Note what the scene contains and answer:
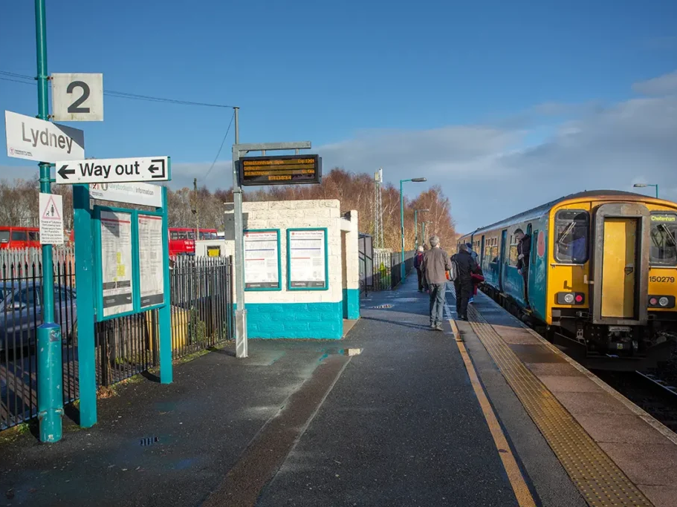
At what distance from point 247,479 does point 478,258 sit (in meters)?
23.0

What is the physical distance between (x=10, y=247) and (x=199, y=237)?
76.1 feet

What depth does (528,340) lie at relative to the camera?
11.6m

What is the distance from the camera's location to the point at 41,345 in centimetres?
557

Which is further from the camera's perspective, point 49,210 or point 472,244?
point 472,244

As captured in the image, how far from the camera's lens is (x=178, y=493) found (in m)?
4.46

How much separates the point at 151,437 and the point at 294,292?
597cm

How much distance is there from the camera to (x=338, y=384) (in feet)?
26.2

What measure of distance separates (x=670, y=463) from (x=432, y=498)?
2175mm

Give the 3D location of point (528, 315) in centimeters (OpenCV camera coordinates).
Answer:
(445, 144, 1373)

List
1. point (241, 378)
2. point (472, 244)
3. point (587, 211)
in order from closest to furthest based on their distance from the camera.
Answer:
point (241, 378), point (587, 211), point (472, 244)

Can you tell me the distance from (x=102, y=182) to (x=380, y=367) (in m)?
4.93

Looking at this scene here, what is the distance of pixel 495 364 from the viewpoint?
918 centimetres

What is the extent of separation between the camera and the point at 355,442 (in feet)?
18.3

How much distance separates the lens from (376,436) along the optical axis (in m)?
5.77

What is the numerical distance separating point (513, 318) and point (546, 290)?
15.5ft

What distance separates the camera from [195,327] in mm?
10520

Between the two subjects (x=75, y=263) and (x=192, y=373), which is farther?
(x=192, y=373)

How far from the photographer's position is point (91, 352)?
6.15 m

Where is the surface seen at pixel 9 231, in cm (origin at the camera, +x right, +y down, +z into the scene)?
(-1734, -117, 3153)

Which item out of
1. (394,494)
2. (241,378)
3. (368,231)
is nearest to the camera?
(394,494)

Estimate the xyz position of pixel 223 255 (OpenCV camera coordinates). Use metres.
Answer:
(-2.29, 0.04, 11.81)
